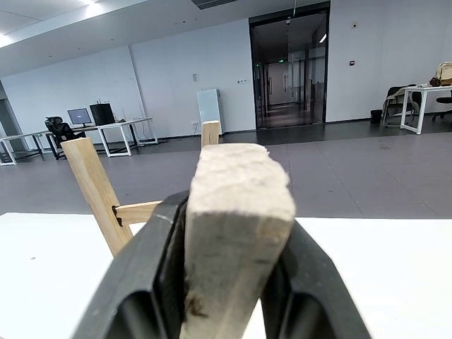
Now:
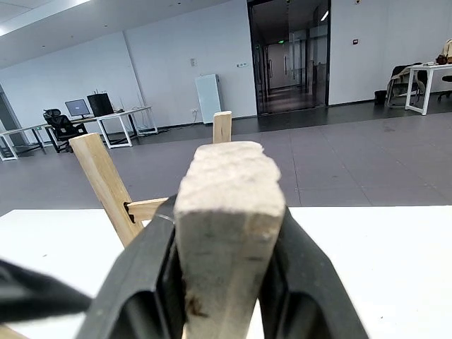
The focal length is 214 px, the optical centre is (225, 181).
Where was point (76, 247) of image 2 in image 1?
[66, 250]
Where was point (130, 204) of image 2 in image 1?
[118, 207]
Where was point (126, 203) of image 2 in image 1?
[114, 207]
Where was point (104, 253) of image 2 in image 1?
[92, 256]
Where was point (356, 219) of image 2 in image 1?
[341, 229]
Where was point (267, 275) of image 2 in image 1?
on the gripper
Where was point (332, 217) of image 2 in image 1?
[318, 227]
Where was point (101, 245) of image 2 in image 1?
[90, 248]
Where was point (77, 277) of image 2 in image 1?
[64, 279]
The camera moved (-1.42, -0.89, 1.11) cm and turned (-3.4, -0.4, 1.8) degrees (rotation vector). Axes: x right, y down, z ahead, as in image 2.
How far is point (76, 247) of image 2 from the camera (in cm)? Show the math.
Match in image 1: (66, 250)
Lens distortion: small
Without the rotation = (66, 250) rotated by (3.4, 0.4, -1.8) degrees = (73, 241)
Disparity in y = 241 - 247 = -6 px, too small to triangulate
Depth ≈ 40.7 cm
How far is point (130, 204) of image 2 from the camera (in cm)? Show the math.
Match in image 1: (118, 207)
Lens distortion: small
Without the rotation = (118, 207) rotated by (3.4, 0.4, -1.8) degrees = (121, 197)
Disparity in x = 121 - 130 = -9 px, too small to triangulate
Depth ≈ 21.9 cm
